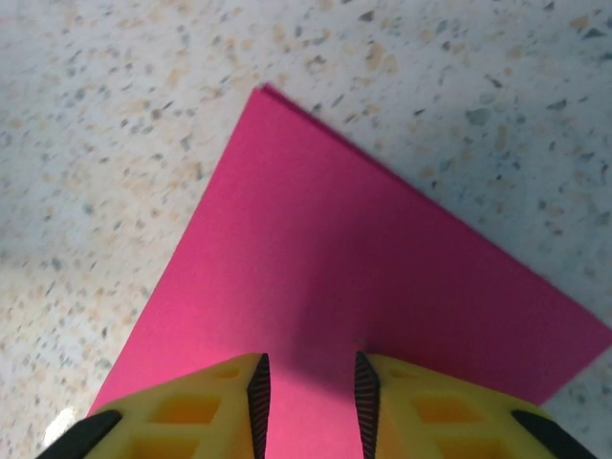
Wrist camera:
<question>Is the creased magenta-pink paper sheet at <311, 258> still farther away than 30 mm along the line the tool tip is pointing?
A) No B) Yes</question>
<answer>A)</answer>
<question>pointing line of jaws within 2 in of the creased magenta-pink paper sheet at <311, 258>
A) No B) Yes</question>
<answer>B)</answer>
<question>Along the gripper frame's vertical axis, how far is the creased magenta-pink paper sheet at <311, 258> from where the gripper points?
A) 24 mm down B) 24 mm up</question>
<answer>B)</answer>
